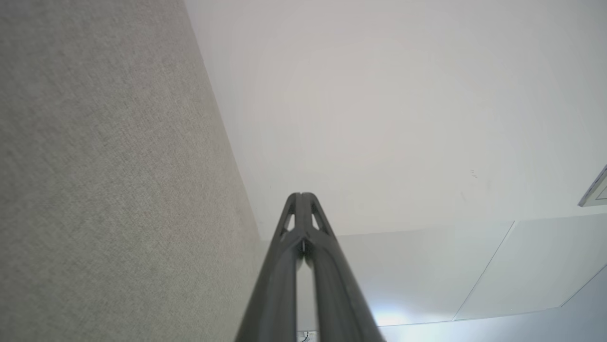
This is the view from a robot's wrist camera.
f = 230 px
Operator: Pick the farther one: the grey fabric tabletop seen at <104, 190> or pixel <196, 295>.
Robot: Pixel <196, 295>.
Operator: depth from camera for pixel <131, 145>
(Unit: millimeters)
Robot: Roughly 187 millimeters.
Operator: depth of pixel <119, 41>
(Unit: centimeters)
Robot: Depth: 18.5 centimeters.
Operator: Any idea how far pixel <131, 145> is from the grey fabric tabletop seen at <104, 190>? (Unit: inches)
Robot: I'd say 1.7 inches.
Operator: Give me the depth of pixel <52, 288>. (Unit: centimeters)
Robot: I'd say 12.3 centimeters.
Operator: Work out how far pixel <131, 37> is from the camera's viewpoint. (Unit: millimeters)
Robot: Depth: 199 millimeters.
